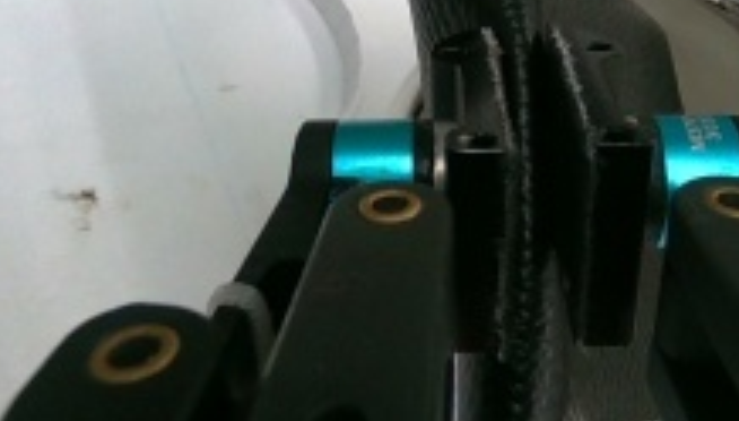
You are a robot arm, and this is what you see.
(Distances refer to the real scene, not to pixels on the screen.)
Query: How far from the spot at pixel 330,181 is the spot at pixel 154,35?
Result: 18 centimetres
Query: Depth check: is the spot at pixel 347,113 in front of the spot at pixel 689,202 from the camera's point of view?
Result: no
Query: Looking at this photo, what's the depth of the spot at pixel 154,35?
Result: 25 centimetres
